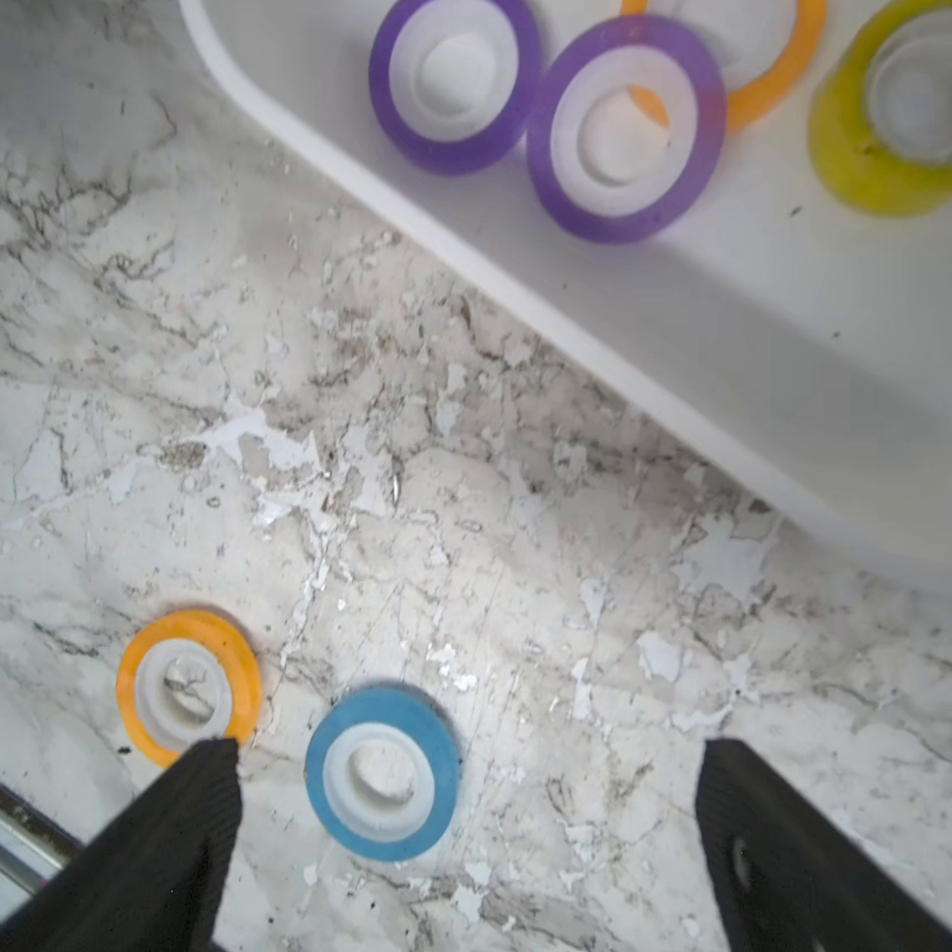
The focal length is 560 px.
If the fingers spread to 3 centimeters, is the blue roll near (384, 829) too wide for them? (Y/N) Y
how far and which way, in camera directions (left/right, up/down, forward/back), is the blue roll near (384, 829) from the purple tape roll near (457, 157)? Report lengths in centimeters. 3 centimeters to the left, then 21 centimeters down, then 2 centimeters forward
